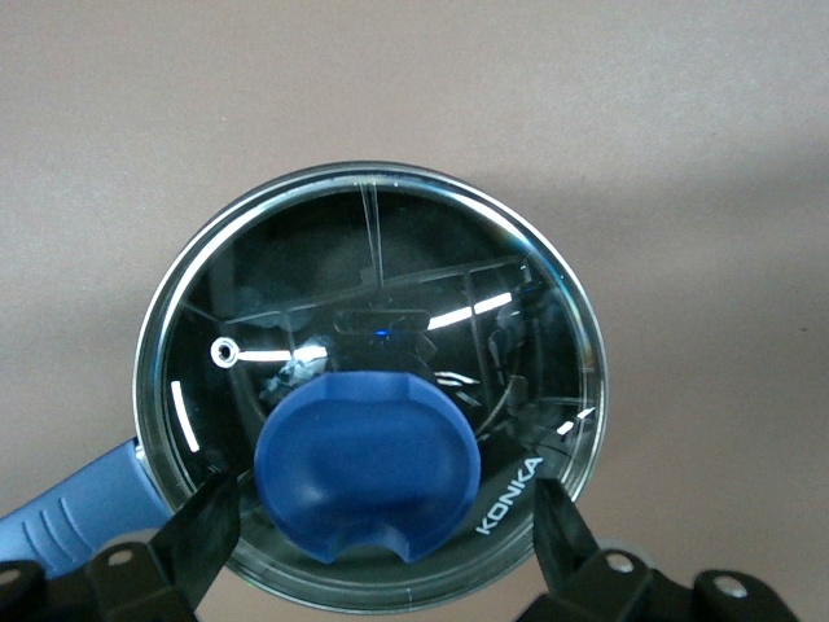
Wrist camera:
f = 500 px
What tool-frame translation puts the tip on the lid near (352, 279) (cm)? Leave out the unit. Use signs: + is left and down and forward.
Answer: +1.5, -7.4, +3.3
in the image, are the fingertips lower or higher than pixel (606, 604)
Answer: higher
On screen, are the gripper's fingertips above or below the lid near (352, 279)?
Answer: below
